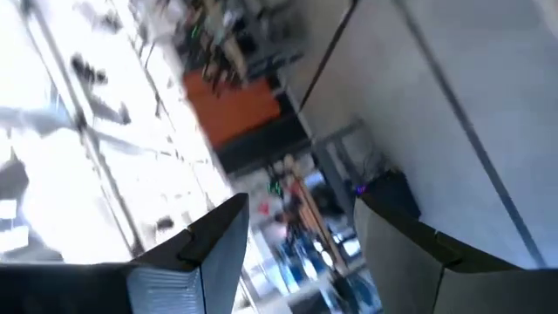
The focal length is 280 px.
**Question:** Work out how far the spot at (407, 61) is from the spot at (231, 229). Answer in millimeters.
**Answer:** 1951 millimeters

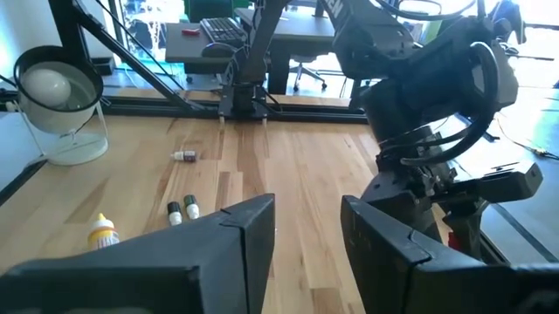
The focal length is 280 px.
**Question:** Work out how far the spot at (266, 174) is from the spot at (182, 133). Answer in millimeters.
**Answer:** 239 millimeters

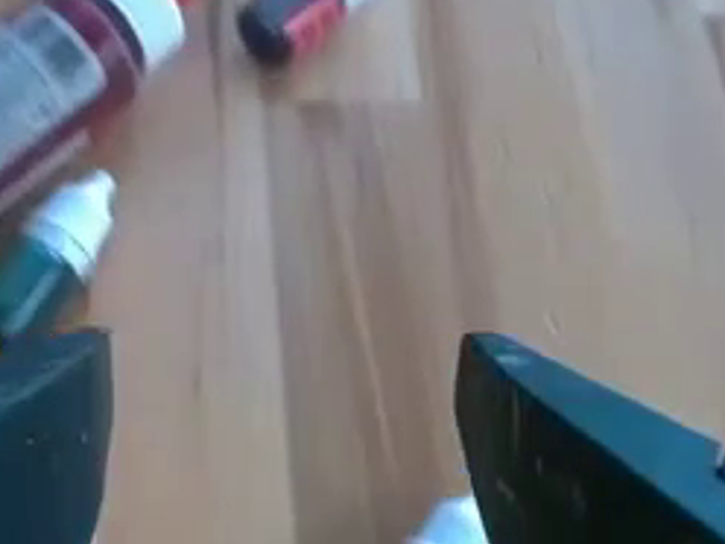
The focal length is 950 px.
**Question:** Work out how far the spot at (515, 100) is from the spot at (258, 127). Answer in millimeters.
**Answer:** 72 millimeters

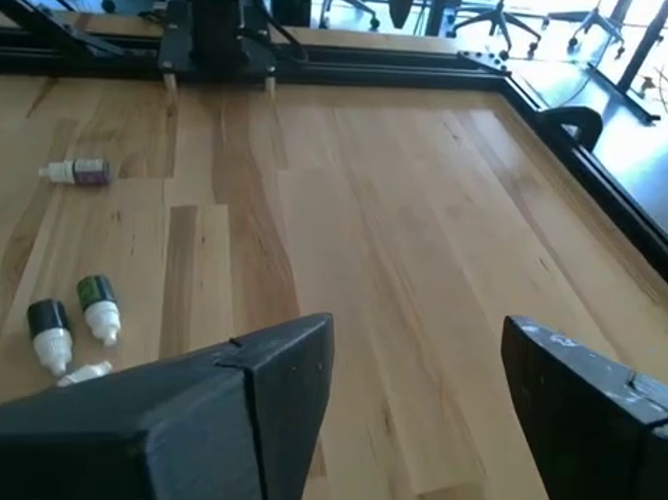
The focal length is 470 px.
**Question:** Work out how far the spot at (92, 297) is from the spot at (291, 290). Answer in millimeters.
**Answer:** 125 millimeters

